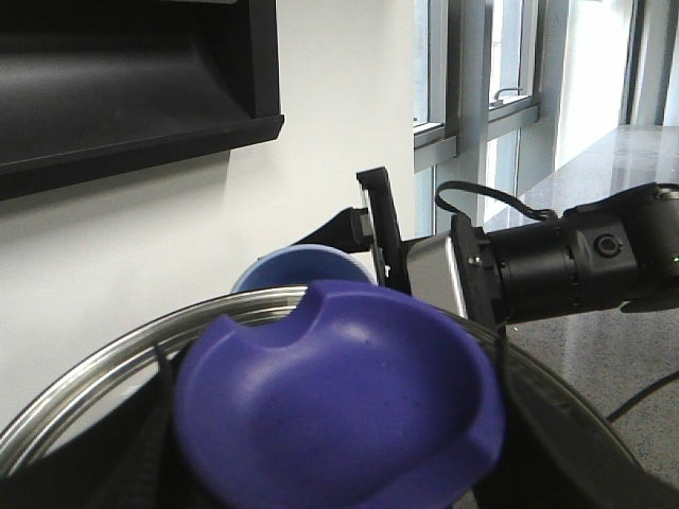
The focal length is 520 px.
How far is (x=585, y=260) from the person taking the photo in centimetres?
28.2

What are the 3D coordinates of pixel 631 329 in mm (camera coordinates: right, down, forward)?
(399, 131, 723)

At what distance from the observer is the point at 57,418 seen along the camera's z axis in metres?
0.158

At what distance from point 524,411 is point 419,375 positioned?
1.8cm

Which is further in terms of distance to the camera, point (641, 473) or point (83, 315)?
point (83, 315)

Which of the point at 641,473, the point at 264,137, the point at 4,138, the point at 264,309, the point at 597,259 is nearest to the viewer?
the point at 641,473

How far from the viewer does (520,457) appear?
0.079 m

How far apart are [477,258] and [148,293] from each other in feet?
1.150

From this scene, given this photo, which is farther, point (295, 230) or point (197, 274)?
point (295, 230)

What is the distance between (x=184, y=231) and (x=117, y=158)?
14.9cm

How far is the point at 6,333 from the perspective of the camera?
39.7cm

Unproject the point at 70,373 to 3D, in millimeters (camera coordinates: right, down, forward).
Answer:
(-85, 44, 166)

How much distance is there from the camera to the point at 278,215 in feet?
2.041

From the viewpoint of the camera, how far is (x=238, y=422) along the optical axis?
82 millimetres

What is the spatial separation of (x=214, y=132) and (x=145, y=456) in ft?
1.291

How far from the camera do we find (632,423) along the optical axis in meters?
0.552

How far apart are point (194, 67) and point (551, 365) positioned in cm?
53.5

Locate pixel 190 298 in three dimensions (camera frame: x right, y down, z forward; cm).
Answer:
(-15.2, 6.6, 53.3)

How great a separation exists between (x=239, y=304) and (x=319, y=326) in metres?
0.115

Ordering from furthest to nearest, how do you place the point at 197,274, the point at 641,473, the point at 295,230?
the point at 295,230
the point at 197,274
the point at 641,473

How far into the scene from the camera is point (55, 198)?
41.2cm

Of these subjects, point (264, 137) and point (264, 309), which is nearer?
point (264, 309)

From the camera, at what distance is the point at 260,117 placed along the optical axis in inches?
18.79
